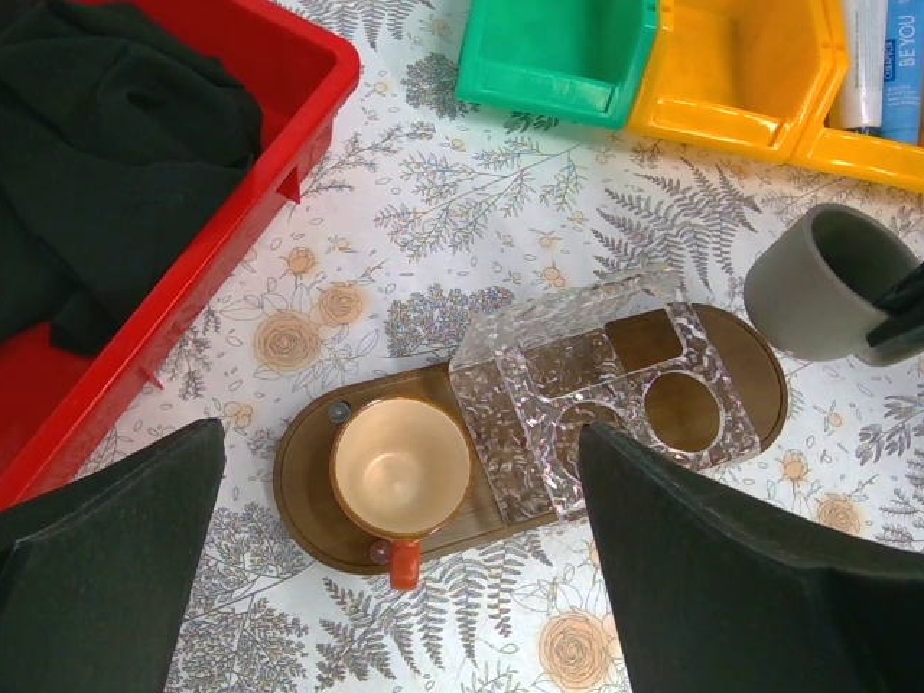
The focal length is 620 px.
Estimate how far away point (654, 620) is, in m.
0.10
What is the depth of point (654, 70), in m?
0.41
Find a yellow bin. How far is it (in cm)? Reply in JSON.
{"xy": [738, 80], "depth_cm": 49.1}
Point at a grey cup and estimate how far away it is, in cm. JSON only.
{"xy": [797, 289], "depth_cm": 27.4}
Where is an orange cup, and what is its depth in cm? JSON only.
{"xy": [402, 448], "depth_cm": 28.2}
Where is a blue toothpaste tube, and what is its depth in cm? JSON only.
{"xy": [904, 42], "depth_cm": 45.6}
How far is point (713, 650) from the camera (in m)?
0.09
